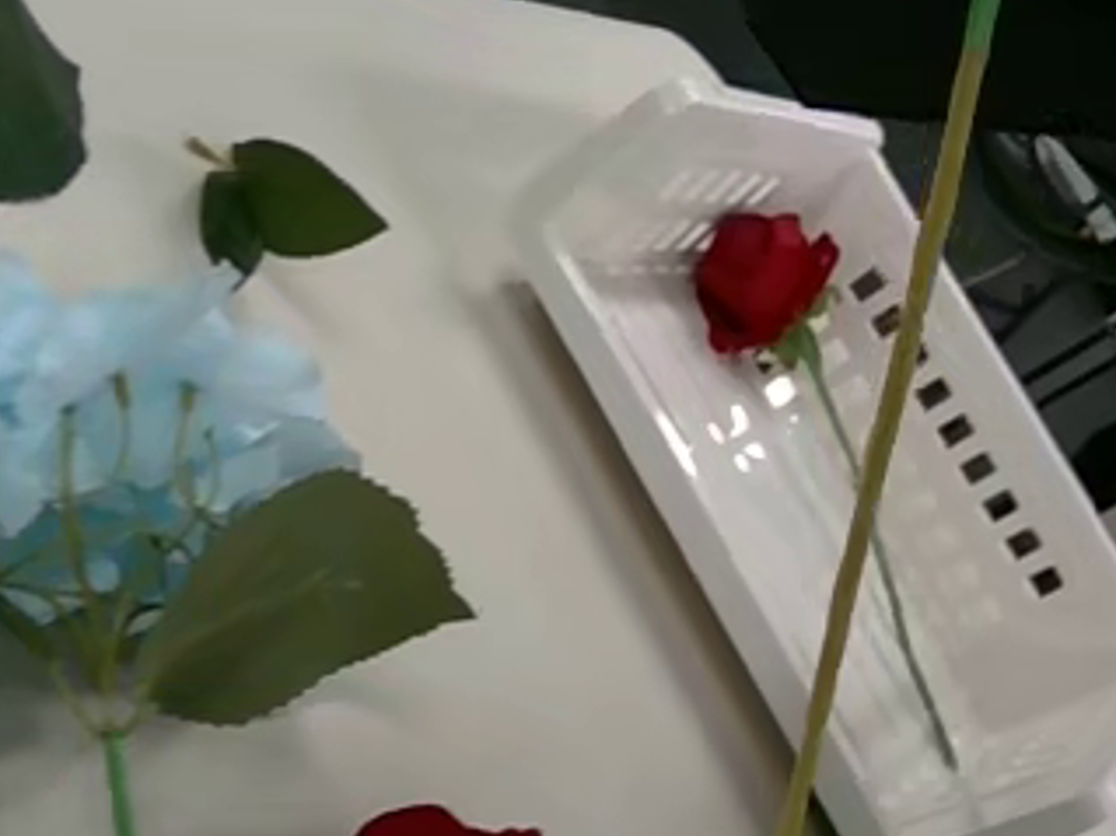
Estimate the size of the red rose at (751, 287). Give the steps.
Real size ≈ 8.6 cm
Opposite edges: (715, 348), (796, 213)
Size in the image = √((796 − 715)² + (348 − 213)²) = 157 px
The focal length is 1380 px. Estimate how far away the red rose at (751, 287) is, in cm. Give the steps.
Depth = focal length × real size ÷ size in the image = 1380 × 8.6 ÷ 157 = 75.6 cm
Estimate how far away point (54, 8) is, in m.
0.517
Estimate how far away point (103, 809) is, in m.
0.370
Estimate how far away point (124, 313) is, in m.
0.332
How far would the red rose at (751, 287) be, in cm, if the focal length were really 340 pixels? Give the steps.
Depth = focal length × real size ÷ size in the image = 340 × 8.6 ÷ 157 = 18.6 cm
